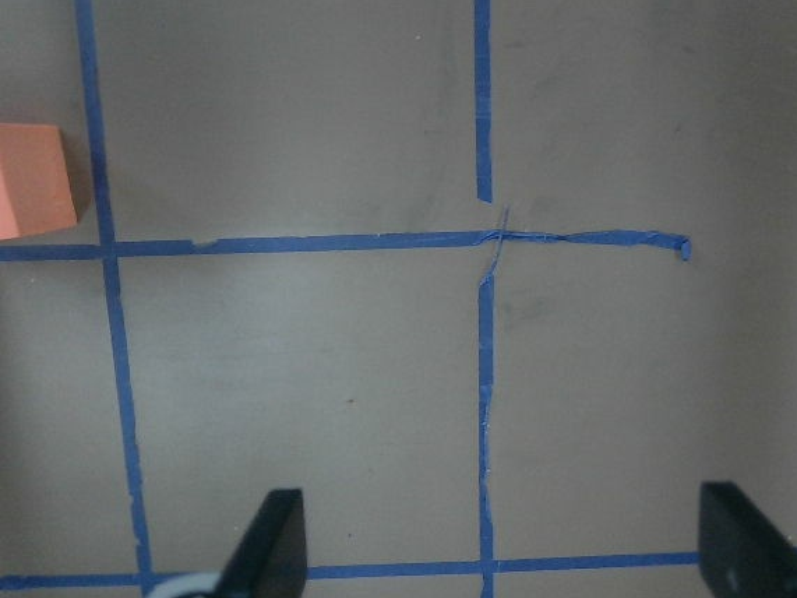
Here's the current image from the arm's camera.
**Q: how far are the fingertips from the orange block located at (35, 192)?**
13.7in.

